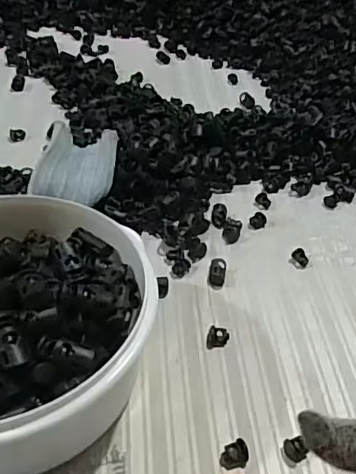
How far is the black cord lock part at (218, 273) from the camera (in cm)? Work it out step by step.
Endpoints: (219, 258), (215, 288)
Actual size ≈ 2.4 cm
Apparent size = √((219 - 215)² + (288 - 258)²) = 30 px
Focal length ≈ 520 px
Distance from the camera = focal length · actual size / apparent size = 520 · 2.4 / 30 = 41.6 cm
